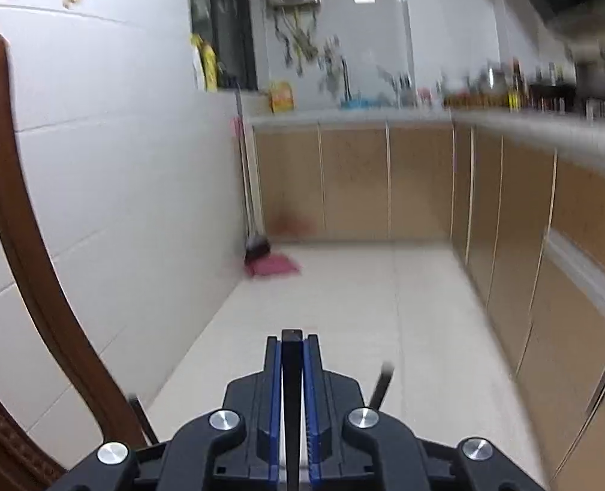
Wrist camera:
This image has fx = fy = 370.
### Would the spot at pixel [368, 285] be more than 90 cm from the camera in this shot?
Yes.

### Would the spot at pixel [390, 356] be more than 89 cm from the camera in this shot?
Yes.

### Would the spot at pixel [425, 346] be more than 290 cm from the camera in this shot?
No.

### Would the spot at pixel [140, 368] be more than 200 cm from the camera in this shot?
No.

